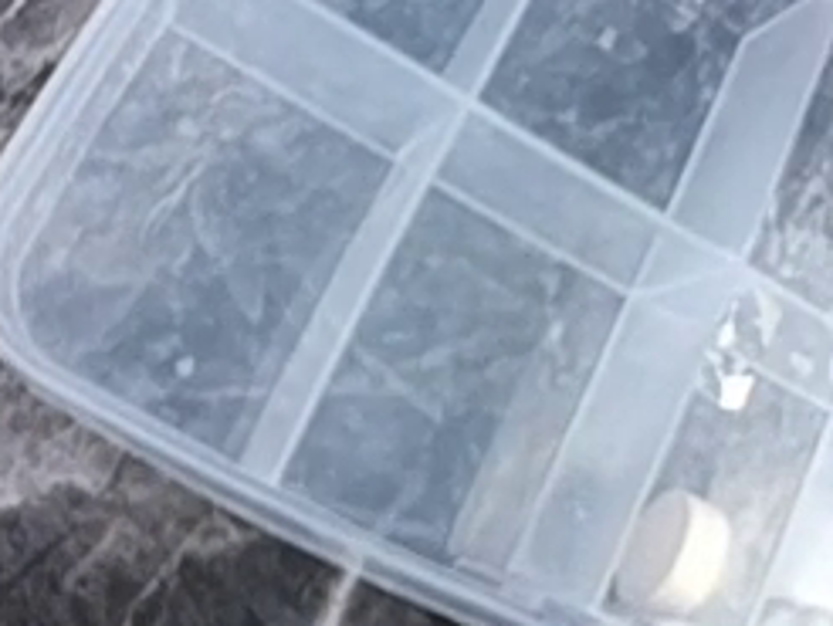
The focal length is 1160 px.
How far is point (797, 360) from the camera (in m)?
0.112
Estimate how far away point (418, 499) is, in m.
0.095
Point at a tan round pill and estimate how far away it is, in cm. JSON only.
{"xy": [675, 560], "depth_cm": 10.2}
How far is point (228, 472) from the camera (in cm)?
8.8
